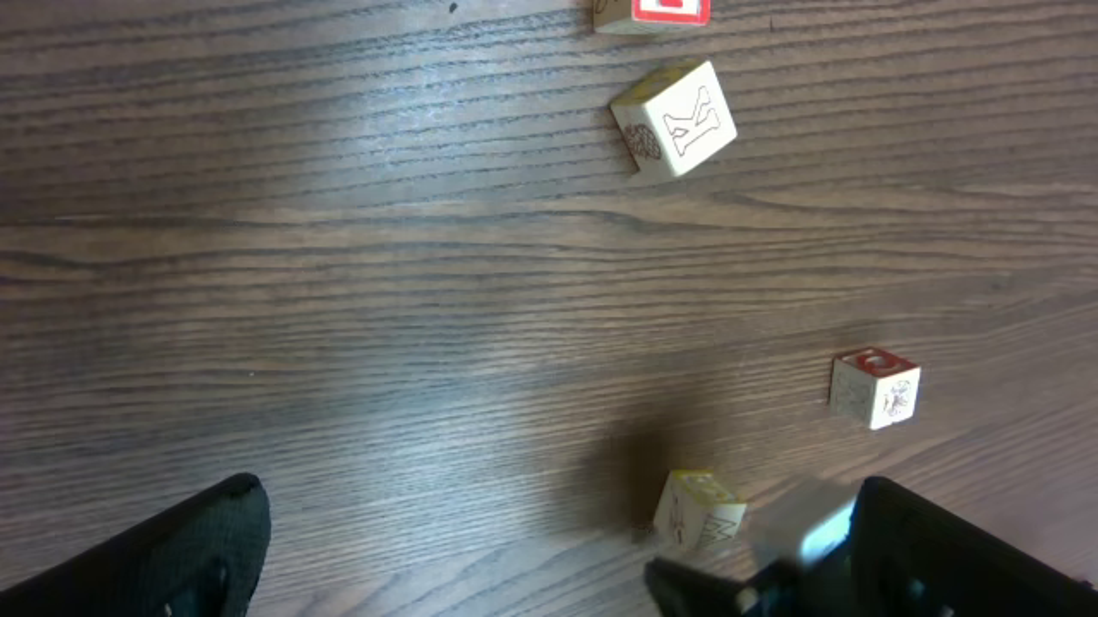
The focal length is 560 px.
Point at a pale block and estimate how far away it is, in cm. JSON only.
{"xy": [699, 511], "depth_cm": 27.0}
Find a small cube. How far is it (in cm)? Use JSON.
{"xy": [875, 377], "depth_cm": 28.1}
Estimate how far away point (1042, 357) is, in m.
0.378
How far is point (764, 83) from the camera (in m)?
0.238
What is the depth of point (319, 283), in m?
0.199
